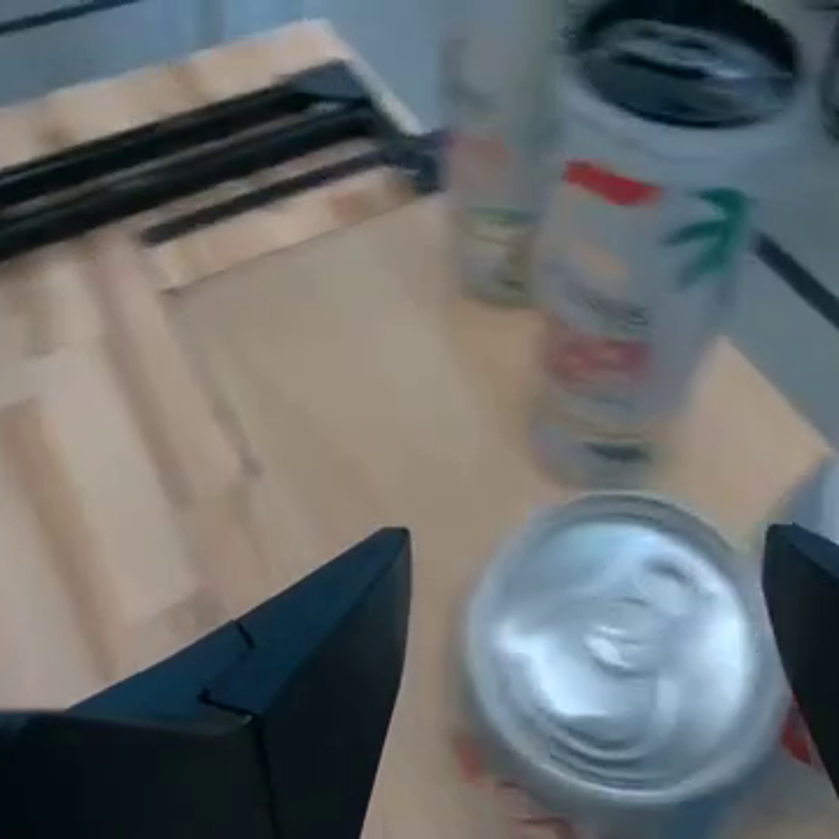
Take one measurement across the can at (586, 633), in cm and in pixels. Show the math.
Real span ≈ 5.5 cm
Edges: (494, 557), (753, 770)
Span in pixels = √((753 - 494)² + (770 - 557)²) = 335 px
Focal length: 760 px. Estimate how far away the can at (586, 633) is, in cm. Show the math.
Depth = focal length × real span / span in pixels = 760 × 5.5 / 335 = 12.5 cm
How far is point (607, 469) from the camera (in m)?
0.27
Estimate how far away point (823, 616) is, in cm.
9.0
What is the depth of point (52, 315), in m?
0.51
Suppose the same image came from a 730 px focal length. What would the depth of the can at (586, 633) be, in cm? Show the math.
Depth = focal length × real span / span in pixels = 730 × 5.5 / 335 = 12.0 cm
